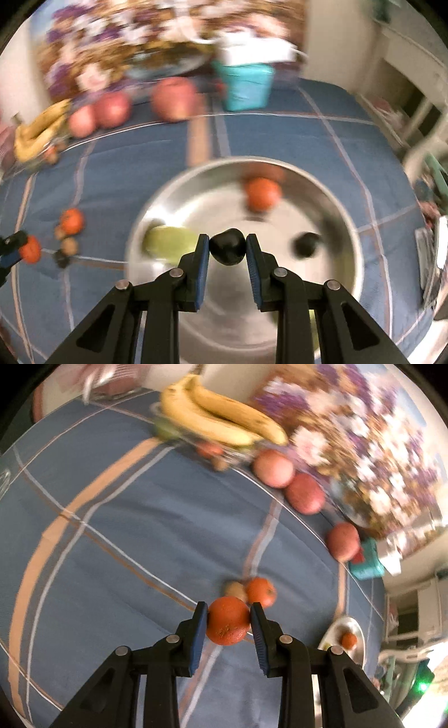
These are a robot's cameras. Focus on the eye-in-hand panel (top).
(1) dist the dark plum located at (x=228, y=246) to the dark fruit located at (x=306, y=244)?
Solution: 9.4 cm
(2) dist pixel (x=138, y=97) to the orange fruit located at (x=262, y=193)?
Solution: 31.8 cm
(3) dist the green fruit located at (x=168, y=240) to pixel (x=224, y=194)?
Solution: 8.4 cm
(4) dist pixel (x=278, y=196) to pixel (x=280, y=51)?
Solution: 22.4 cm
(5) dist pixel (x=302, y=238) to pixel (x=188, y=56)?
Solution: 34.5 cm
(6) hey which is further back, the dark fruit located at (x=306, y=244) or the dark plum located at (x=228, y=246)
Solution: the dark fruit
